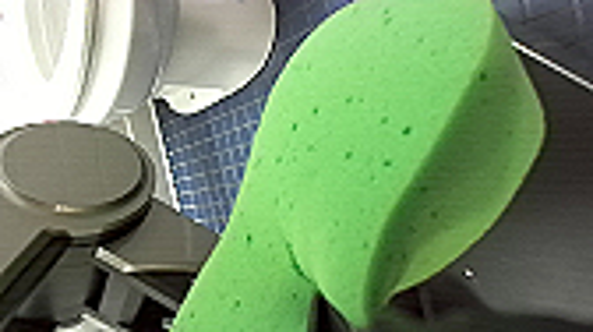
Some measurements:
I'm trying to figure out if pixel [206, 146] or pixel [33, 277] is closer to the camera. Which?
Pixel [33, 277].
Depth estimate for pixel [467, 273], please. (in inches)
It's about 11.5 inches away.
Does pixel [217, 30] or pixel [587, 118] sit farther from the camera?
Pixel [217, 30] is the farther one.
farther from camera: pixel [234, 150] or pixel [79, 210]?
Pixel [234, 150], by depth.
